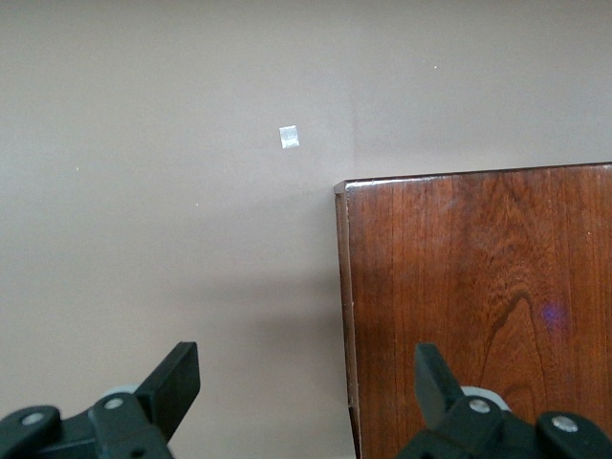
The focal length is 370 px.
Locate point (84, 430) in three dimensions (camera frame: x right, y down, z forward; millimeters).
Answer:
(-64, 56, 105)

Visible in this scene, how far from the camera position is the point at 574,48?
51.6cm

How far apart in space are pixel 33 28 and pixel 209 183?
13.10 inches

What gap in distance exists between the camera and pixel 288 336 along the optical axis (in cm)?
56.3

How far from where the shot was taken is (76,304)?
0.564 metres

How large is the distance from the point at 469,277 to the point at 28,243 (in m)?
0.614

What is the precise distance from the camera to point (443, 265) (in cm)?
33.9

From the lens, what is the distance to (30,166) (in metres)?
0.547

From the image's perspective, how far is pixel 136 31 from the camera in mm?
526

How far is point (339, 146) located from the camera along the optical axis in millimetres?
537

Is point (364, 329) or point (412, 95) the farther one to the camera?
point (412, 95)

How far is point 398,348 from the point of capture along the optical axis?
347 millimetres

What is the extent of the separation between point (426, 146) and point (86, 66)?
50.5 cm

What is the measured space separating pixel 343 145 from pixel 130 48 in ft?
1.106

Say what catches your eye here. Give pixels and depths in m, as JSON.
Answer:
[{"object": "small pale tape square", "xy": [288, 137], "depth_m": 0.536}]

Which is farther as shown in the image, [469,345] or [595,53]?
[595,53]

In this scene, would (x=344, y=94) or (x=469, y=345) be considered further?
(x=344, y=94)

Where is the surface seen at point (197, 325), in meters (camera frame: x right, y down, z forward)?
(-0.170, 0.140, 0.563)
